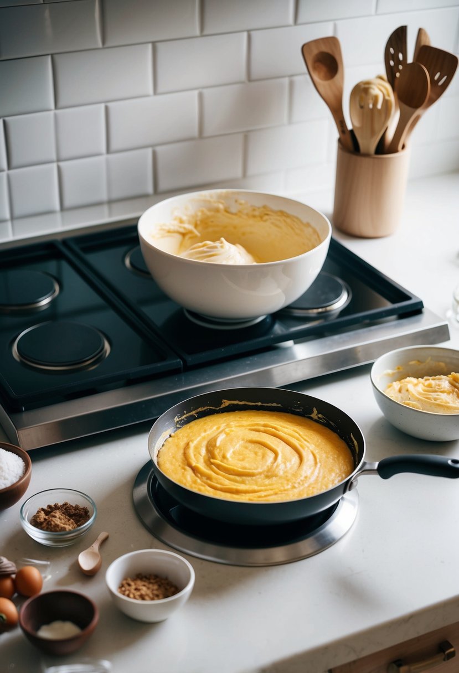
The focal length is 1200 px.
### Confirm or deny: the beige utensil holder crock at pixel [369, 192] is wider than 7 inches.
no

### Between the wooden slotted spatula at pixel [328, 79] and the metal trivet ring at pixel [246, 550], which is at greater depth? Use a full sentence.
Between the wooden slotted spatula at pixel [328, 79] and the metal trivet ring at pixel [246, 550], the object deeper in the scene is the wooden slotted spatula.

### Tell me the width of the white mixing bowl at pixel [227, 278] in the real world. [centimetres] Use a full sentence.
The width across the white mixing bowl at pixel [227, 278] works out to 23.1 centimetres.

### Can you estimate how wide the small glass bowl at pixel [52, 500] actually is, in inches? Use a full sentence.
The estimated width of the small glass bowl at pixel [52, 500] is 3.3 inches.

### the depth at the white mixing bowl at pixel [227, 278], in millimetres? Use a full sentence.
The white mixing bowl at pixel [227, 278] lies at roughly 1521 millimetres from the camera.

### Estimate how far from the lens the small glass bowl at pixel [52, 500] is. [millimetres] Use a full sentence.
The small glass bowl at pixel [52, 500] is at a depth of 1338 millimetres.

